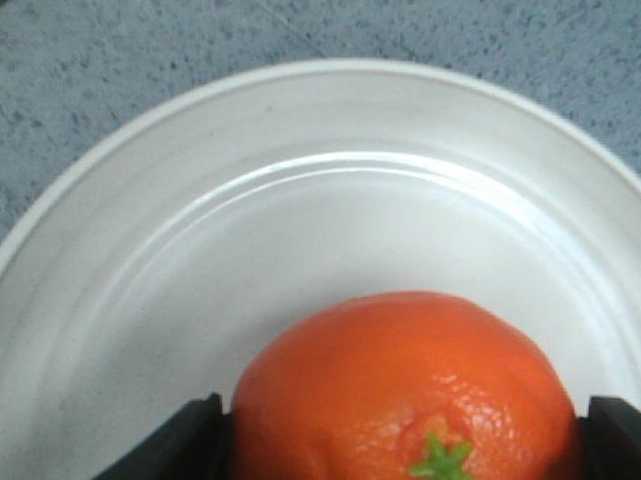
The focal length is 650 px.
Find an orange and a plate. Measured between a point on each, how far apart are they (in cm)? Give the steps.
Orange: at (406, 461), depth ≈ 9.4 cm
Plate: at (280, 193), depth ≈ 18.3 cm
Difference across the image ≈ 6.3 cm
Depth difference = 18.3 - 9.4 = 8.9 cm
Distance = √(difference across the image² + depth difference²) = √(6.3² + 8.9²) = 10.9 cm
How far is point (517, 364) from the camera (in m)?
0.109
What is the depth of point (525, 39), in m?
0.220
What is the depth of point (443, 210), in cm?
19.3
